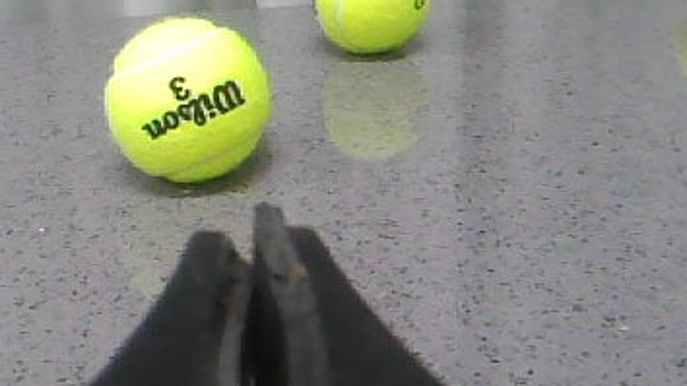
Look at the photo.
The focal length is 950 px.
Question: Quick check: width of the yellow ball at (189, 94)? Tell me briefly.
Answer: Around 7cm across.

